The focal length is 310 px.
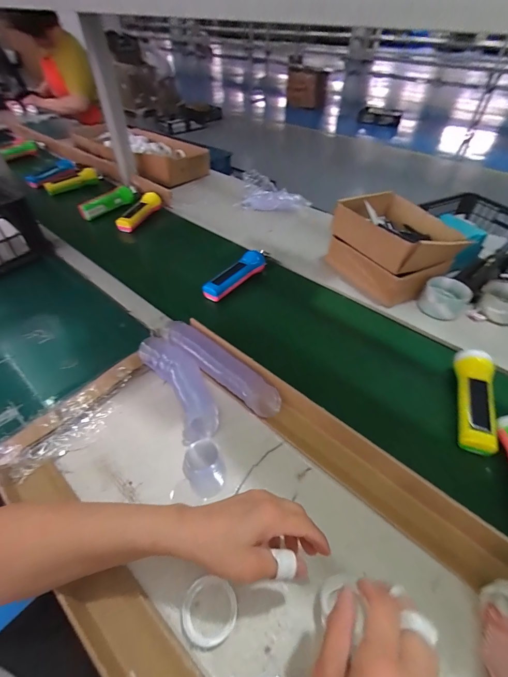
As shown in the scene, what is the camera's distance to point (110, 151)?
1.178 meters

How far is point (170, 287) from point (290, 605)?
2.837ft

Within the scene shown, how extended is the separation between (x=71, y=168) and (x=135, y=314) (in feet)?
2.891

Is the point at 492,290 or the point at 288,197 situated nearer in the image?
the point at 492,290

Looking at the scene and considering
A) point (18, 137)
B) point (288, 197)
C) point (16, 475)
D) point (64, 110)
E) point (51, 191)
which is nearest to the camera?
point (16, 475)

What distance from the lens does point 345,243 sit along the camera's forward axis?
0.721 meters

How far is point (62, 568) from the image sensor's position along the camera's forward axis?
26.9cm

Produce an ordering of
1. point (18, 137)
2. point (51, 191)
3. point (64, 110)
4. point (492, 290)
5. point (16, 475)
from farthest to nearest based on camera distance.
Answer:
point (64, 110) → point (18, 137) → point (51, 191) → point (492, 290) → point (16, 475)

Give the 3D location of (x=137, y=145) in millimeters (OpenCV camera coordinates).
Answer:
(-468, -778, 1262)

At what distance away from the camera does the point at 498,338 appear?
1.986 ft

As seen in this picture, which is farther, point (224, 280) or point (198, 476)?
point (224, 280)

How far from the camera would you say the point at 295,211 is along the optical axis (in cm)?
100.1

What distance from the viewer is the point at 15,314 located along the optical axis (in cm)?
64.0

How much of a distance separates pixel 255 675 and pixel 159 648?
9.6 cm

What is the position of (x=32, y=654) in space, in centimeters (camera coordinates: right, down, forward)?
(-24.1, 34.4, 34.1)

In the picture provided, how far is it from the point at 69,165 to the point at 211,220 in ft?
2.148

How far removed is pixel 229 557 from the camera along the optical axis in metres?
0.261

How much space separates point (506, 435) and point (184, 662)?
470 millimetres

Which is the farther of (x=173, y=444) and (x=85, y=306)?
(x=85, y=306)

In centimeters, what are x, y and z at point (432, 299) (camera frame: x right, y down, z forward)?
(36.3, -7.8, 63.7)

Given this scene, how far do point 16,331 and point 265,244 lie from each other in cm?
64.6

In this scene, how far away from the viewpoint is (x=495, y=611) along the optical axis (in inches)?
12.07

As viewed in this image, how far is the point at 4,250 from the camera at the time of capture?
709mm
